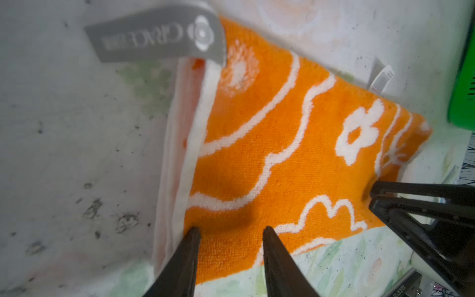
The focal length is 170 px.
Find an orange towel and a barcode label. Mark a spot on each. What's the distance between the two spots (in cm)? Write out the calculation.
Orange towel: pixel (291, 144), depth ≈ 10.2 cm
Barcode label: pixel (385, 76), depth ≈ 16.9 cm
Difference across the image ≈ 13.6 cm
Depth difference = 16.9 - 10.2 = 6.7 cm
Distance = √(difference across the image² + depth difference²) = √(13.6² + 6.7²) = 15.2 cm
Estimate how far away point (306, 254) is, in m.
0.164
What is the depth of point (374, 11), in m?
0.145
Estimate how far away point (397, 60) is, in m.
0.175
